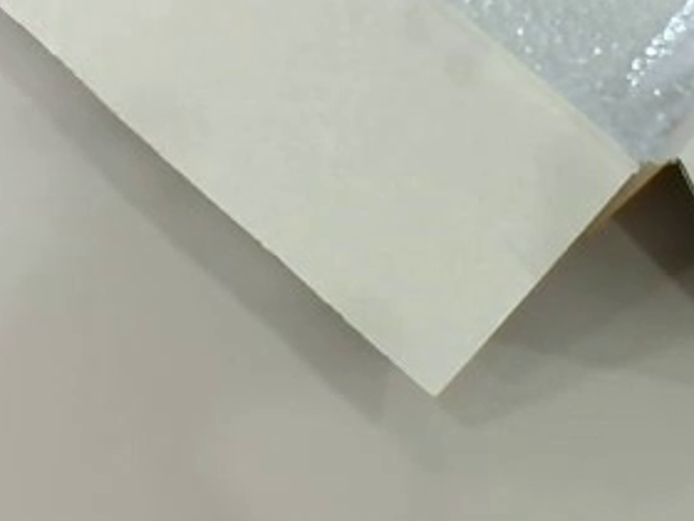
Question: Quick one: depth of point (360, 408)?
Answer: Measured from the camera, point (360, 408) is 39.8 centimeters away.

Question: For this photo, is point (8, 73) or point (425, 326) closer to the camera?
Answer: Of point (8, 73) and point (425, 326), nearest the camera position is point (425, 326).

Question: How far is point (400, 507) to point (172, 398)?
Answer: In the real scene, point (400, 507) and point (172, 398) are separated by 11.4 centimeters, point to point.

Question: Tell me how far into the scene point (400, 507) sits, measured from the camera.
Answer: Seen from the camera, point (400, 507) lies at a depth of 38.8 centimeters.

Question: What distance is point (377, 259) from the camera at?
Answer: Point (377, 259) lies at roughly 36.5 centimeters from the camera.

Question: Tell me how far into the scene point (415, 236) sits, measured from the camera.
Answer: Point (415, 236) lies at roughly 35.5 centimeters from the camera.

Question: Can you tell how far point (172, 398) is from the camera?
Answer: Relative to the camera, point (172, 398) sits at a depth of 40.0 centimeters.

